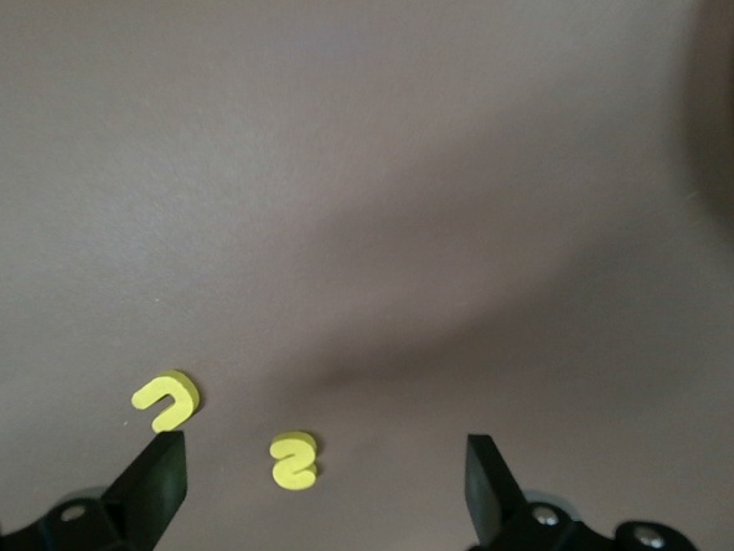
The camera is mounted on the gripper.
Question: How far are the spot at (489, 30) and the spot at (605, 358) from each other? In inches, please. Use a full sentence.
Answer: The vector from the spot at (489, 30) to the spot at (605, 358) has a length of 5.8 inches.

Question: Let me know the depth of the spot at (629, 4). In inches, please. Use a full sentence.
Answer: From where the picture was taken, the spot at (629, 4) is about 7.5 inches away.

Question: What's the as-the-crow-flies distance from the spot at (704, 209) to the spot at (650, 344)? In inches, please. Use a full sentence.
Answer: The distance of the spot at (704, 209) from the spot at (650, 344) is about 2.4 inches.

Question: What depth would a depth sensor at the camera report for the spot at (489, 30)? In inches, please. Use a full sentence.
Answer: Seen from the camera, the spot at (489, 30) lies at a depth of 7.6 inches.

